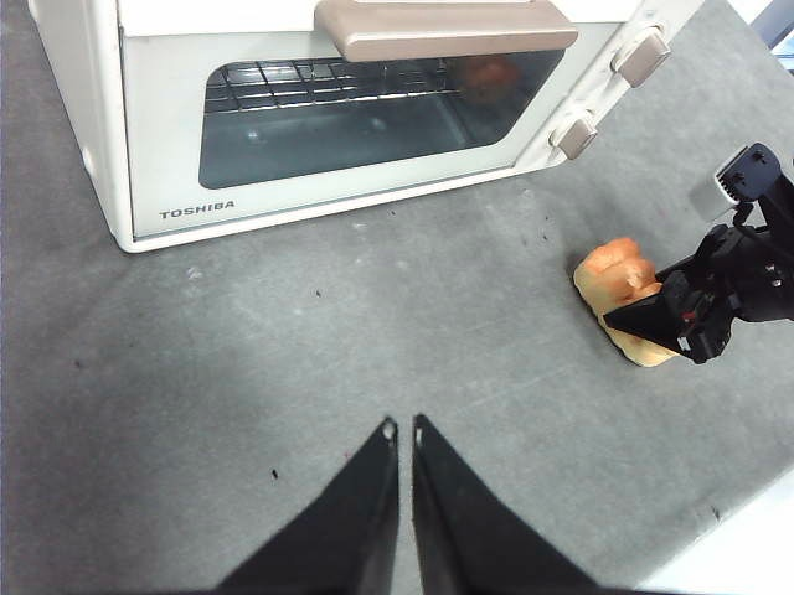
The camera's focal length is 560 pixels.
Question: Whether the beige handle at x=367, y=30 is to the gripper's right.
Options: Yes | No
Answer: No

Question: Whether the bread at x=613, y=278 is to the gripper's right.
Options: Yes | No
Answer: Yes

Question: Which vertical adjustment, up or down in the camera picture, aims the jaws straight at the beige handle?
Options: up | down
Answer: up

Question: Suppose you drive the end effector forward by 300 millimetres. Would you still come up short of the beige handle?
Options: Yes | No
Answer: No

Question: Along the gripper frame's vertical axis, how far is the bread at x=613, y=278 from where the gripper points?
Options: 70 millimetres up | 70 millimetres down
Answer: 70 millimetres down

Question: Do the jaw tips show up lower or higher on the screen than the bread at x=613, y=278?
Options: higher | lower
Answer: lower

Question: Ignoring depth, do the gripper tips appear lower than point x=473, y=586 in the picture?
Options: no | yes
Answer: no

